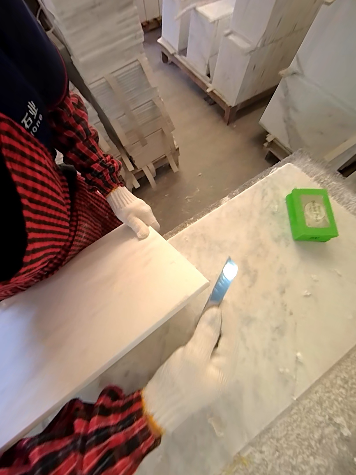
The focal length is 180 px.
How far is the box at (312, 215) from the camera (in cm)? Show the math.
Edge pixels: (312, 188), (312, 241)
True size ≈ 9.7 cm
Apparent size = 241 − 188 = 53 px
Distance from the camera = focal length × true size ÷ apparent size = 180 × 9.7 ÷ 53 = 32.9 cm
